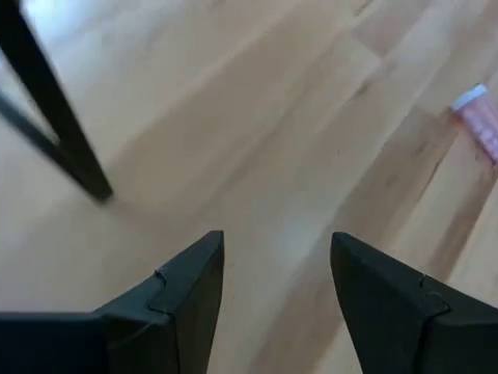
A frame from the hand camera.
Input: Would the gripper still be short of the pink bottle seen at 487,124 after advancing 40 cm in the direction it points? Yes or no?
Output: No
Input: The pink bottle seen at 487,124: lateral and vertical shift needed to align the TCP? Roughly is fine.
Output: Right: 18 cm, then up: 1 cm
